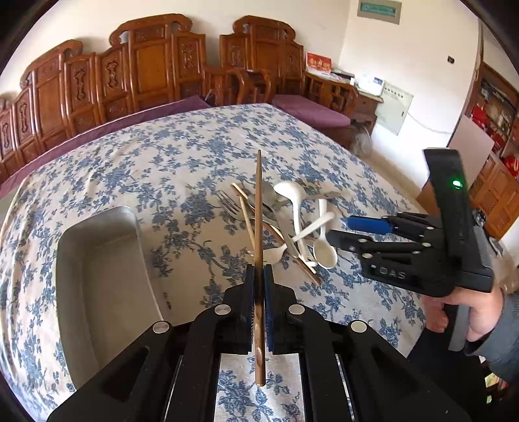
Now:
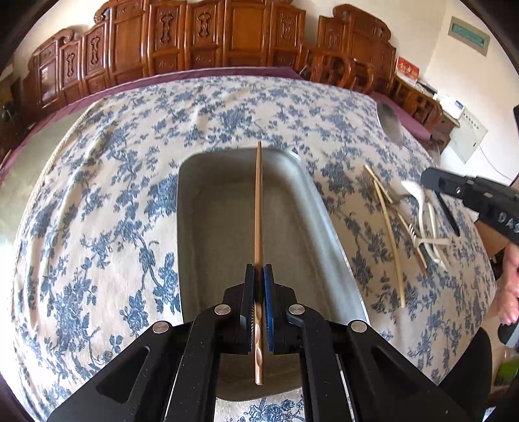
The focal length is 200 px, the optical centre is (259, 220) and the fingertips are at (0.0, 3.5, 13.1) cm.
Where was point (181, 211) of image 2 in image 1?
[64, 277]
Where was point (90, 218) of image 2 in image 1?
[28, 289]
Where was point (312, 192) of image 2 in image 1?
[138, 241]
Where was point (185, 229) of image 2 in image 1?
[72, 289]
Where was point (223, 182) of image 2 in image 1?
[101, 242]
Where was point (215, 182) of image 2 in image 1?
[95, 243]
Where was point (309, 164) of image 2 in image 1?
[170, 203]
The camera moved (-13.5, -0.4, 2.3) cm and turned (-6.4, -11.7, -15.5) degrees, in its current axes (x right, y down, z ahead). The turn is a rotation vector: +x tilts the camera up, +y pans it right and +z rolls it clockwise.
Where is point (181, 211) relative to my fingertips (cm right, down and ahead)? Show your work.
Same point in image 1: (64, 277)
Lens distortion: too large to triangulate
Depth by eye ~ 15.9 cm
Right of the camera ~ -6.5 cm
Down from the camera ~ -0.8 cm
Offset = (right, down, depth) - fingertips = (-6.5, -0.8, 15.9) - (0.0, 3.5, 13.1) = (-6.5, -4.3, 2.8) cm
Would closing now pinch that exact spot? no
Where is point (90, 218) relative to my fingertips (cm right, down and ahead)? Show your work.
Same point in image 1: (28, 289)
Lens distortion: too large to triangulate
Depth by eye ~ 18.7 cm
Right of the camera ~ -21.4 cm
Down from the camera ~ -0.2 cm
Offset = (right, down, depth) - fingertips = (-21.4, -0.2, 18.7) - (0.0, 3.5, 13.1) = (-21.4, -3.7, 5.6) cm
Would closing now pinch that exact spot? no
